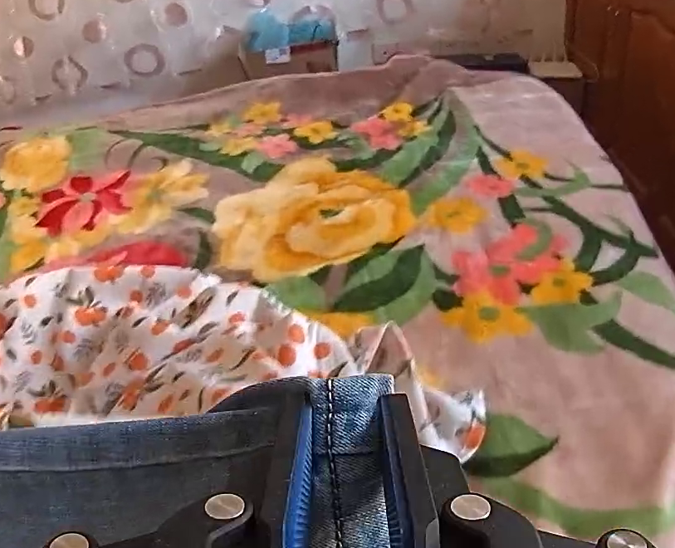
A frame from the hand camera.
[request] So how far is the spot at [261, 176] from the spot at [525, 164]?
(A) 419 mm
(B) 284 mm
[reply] A
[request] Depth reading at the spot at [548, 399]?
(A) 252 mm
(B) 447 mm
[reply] B
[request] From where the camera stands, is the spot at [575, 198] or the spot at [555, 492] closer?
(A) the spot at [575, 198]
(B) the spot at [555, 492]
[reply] B
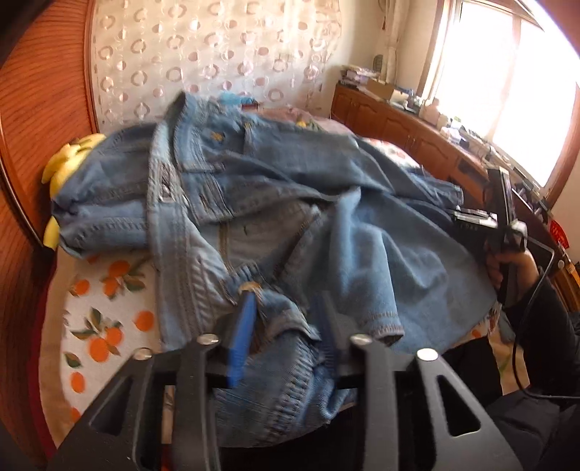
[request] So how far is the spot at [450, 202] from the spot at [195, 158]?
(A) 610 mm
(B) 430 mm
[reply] B
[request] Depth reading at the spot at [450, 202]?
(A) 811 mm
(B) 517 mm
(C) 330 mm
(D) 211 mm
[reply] C
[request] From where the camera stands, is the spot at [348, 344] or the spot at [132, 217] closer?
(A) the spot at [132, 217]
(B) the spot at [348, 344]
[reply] B
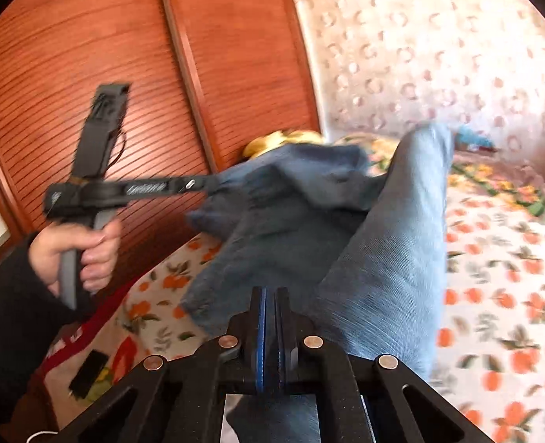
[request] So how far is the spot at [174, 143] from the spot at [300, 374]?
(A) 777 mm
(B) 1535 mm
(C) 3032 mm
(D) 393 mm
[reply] A
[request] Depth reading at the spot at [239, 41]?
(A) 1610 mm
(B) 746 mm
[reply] B
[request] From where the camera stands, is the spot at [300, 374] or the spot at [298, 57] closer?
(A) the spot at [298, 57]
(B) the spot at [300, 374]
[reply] B
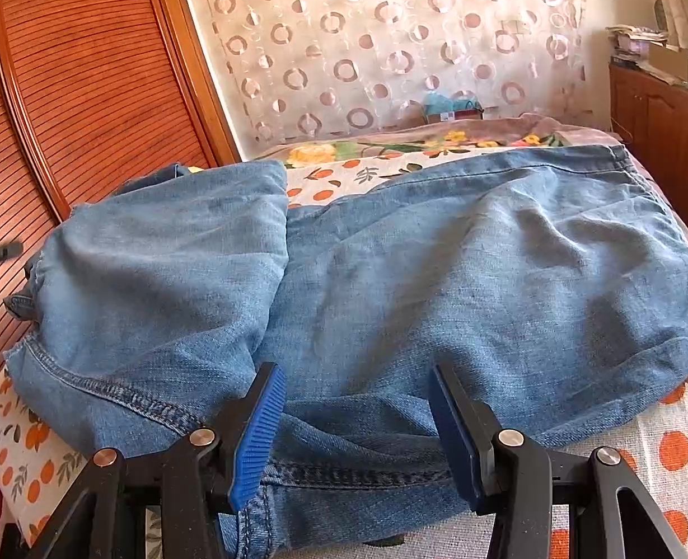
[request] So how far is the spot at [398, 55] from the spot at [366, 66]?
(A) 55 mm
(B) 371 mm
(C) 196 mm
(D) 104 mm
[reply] C
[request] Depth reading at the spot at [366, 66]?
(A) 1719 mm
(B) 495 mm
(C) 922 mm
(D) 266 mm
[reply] A
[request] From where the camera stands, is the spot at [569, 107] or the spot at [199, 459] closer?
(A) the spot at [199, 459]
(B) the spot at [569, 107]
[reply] A
